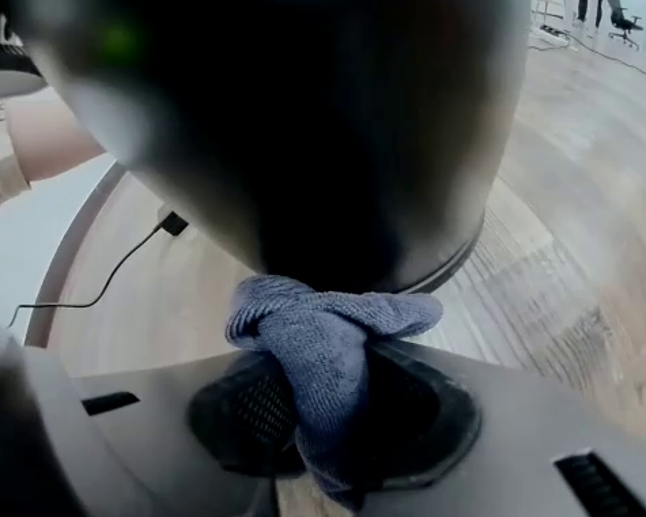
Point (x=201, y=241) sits 232 mm from the camera.
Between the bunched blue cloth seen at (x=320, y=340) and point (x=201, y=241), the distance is 219 mm.
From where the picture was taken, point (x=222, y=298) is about 181 mm away.
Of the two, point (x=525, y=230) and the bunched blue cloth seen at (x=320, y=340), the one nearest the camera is the bunched blue cloth seen at (x=320, y=340).
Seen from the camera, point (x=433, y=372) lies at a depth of 64 mm.
